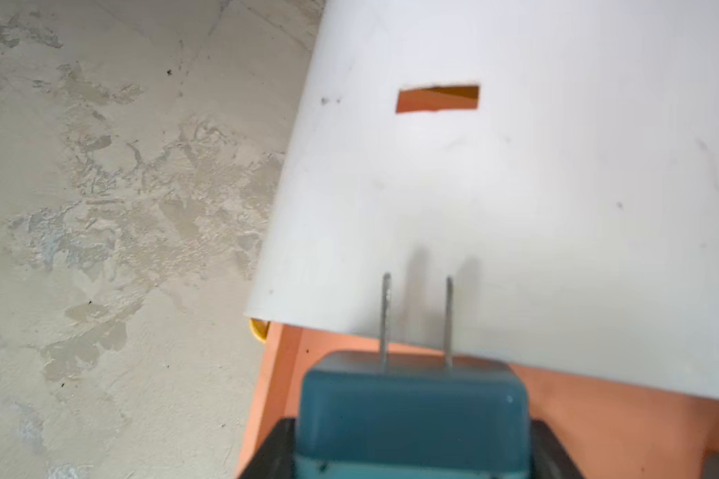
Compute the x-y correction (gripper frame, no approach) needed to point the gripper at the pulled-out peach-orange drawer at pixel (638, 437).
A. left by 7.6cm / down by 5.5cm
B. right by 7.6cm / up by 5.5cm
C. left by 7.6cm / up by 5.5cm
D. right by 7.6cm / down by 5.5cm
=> D.
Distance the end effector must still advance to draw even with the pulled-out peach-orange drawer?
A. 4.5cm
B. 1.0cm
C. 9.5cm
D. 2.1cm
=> A.
